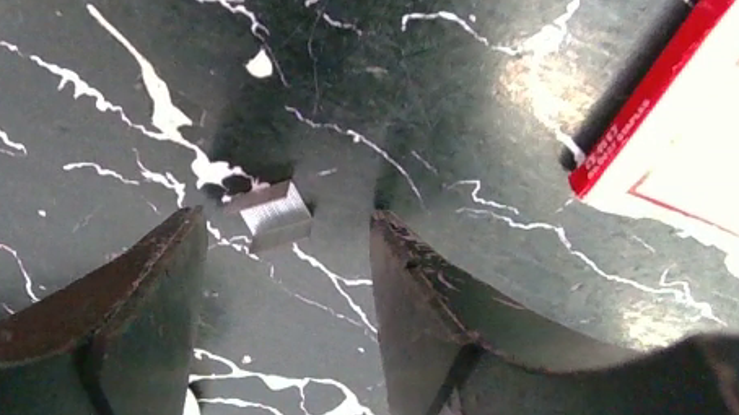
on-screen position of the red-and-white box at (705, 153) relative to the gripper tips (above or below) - above
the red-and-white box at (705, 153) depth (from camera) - 0.118 metres
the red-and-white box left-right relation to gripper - right
